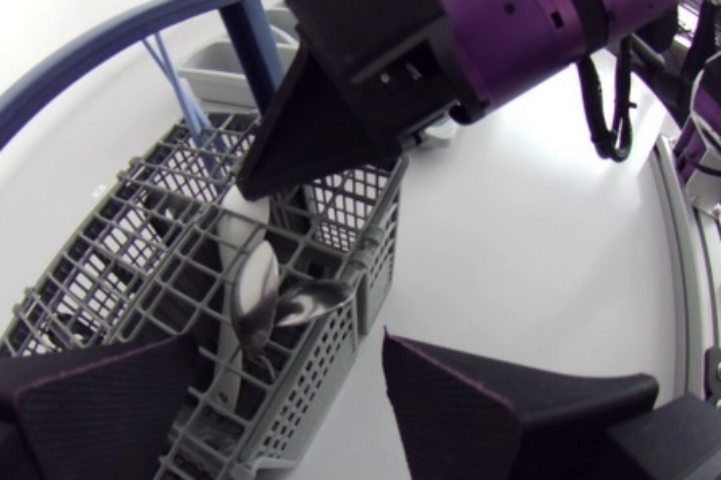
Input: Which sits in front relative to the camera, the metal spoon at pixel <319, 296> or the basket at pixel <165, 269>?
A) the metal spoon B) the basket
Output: A
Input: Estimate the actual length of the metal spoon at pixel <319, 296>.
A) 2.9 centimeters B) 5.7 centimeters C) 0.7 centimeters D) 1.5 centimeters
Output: A
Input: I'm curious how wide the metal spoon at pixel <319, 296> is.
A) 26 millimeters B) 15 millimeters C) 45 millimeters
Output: B
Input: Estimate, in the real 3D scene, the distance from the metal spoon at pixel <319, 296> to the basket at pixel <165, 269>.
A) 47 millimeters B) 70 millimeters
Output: B
